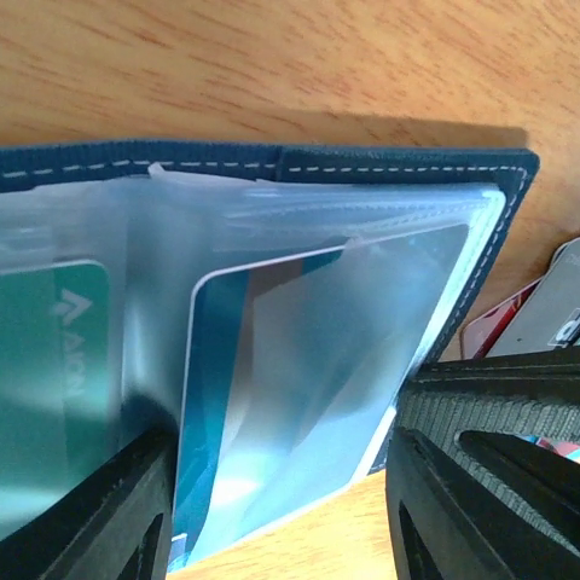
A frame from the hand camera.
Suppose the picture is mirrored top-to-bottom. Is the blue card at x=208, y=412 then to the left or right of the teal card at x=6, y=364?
Right.

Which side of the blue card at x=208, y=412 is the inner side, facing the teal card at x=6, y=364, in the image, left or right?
Left.

